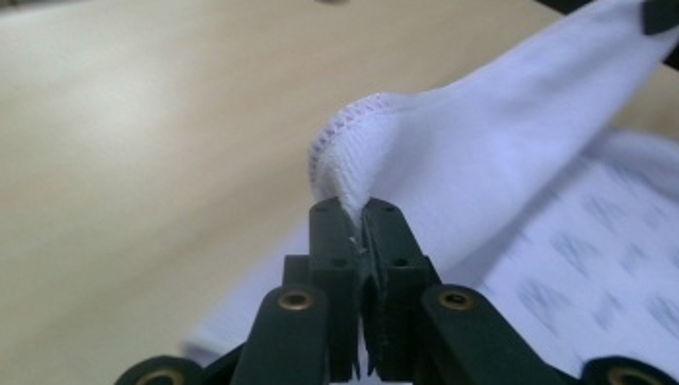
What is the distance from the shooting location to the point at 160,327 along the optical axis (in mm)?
185

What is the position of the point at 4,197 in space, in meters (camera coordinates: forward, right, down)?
(0.211, -0.179, 0.002)

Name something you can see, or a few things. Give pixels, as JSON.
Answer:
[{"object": "cloth", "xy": [444, 158]}]

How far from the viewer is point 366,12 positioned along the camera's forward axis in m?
0.441

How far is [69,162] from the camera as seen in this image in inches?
9.27

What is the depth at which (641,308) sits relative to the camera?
249mm

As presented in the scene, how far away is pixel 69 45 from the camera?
1.010 feet

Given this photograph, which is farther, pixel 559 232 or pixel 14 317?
pixel 559 232

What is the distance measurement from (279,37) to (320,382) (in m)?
0.359

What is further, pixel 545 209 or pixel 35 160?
pixel 545 209

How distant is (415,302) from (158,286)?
16.1cm

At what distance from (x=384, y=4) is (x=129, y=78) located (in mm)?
285

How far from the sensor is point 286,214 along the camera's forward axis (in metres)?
0.245

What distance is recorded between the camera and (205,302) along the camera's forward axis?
198 mm

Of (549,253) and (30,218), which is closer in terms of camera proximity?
(30,218)

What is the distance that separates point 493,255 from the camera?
250 mm

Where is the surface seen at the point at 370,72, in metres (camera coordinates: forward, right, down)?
(0.366, 0.026, -0.102)

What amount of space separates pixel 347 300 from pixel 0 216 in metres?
0.217
